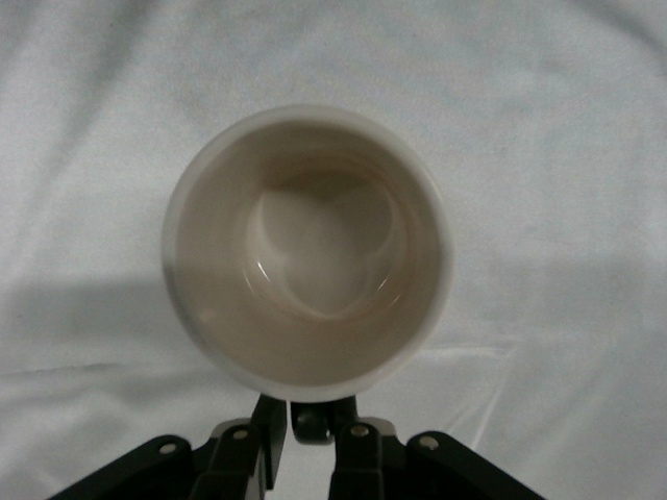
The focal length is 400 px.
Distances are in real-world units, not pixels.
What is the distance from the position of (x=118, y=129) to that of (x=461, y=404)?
0.234 meters

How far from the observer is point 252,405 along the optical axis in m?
0.218

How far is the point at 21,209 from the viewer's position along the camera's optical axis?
0.213 m

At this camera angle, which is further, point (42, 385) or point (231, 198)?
point (42, 385)

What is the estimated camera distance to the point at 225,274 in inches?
6.95

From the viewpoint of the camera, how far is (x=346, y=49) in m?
0.208

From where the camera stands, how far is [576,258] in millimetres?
212

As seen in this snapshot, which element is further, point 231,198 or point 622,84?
point 622,84

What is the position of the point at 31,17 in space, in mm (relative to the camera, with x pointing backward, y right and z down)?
(-208, -158, -122)

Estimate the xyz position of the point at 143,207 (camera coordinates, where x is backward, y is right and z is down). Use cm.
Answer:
(-21.3, -10.2, -2.3)

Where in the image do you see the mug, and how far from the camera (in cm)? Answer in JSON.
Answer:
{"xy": [307, 250], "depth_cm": 20.4}

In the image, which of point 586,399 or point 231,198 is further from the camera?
point 586,399

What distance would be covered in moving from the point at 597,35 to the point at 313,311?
0.673ft

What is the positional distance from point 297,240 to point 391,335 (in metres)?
0.066

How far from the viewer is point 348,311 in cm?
20.8

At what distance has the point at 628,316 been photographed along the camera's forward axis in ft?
0.697

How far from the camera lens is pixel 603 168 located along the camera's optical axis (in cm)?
21.0

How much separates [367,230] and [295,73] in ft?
0.298
